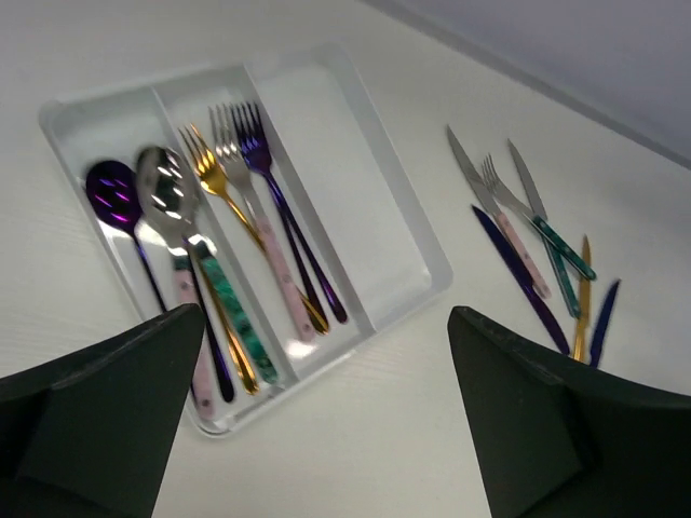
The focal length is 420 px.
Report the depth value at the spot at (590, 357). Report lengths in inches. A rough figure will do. It's roughly 20 in from the lens.
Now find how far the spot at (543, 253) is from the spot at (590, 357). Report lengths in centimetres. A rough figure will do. Straight line: 14 cm.
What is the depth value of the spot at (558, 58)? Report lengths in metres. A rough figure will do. That's 0.53 m.
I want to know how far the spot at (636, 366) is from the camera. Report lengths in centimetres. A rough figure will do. Estimated at 55 cm.
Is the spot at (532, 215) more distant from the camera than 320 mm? Yes
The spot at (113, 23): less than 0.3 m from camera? No
